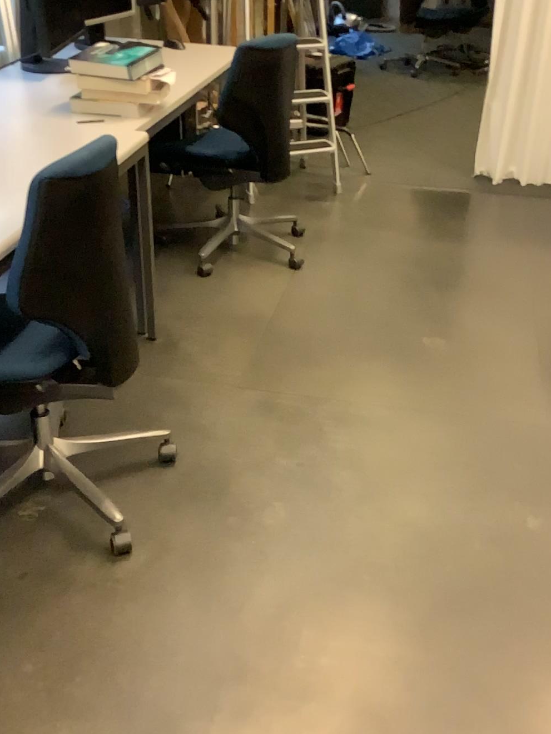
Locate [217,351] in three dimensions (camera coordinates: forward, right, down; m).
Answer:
(3.07, -0.20, -0.06)

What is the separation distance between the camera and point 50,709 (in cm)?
176

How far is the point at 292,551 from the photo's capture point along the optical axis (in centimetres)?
218

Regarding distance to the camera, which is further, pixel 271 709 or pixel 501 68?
pixel 501 68

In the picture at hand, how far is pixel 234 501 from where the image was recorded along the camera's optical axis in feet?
7.69

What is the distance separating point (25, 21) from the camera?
3.99 metres

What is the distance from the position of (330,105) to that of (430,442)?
2.86m

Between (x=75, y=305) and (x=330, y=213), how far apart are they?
2.57 meters

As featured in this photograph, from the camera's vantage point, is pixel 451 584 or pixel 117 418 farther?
pixel 117 418

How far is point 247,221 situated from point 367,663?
272cm

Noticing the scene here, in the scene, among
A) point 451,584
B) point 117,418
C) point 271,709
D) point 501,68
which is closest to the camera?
point 271,709

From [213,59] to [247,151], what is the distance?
16.1 inches

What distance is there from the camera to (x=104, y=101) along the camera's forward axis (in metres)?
2.99

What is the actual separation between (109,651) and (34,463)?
2.18 feet

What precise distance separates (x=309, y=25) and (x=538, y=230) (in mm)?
1530

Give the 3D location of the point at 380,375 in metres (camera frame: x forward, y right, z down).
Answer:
(2.95, 0.35, 0.03)

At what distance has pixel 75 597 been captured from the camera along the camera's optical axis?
79.7 inches

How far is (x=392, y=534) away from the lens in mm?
2234

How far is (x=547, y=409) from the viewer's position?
2784 millimetres

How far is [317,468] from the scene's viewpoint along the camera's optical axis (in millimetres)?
2482

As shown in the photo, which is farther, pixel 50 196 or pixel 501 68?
pixel 501 68

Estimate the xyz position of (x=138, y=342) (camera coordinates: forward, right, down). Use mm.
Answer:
(3065, -472, -84)

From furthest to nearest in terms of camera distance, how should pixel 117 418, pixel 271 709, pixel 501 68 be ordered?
pixel 501 68, pixel 117 418, pixel 271 709
